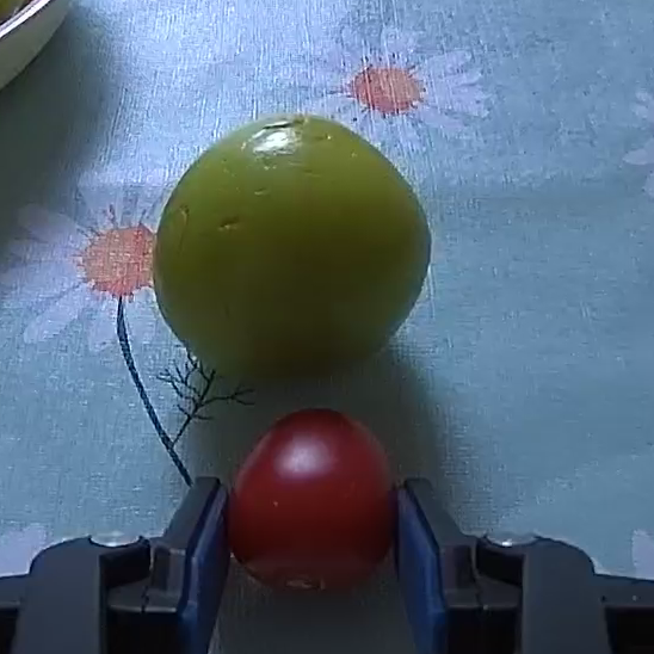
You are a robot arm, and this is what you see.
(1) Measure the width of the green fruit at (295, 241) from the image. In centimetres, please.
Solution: 5 cm
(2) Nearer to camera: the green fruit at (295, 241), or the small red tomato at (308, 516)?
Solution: the small red tomato
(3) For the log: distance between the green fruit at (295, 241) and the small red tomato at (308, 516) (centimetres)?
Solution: 5 cm
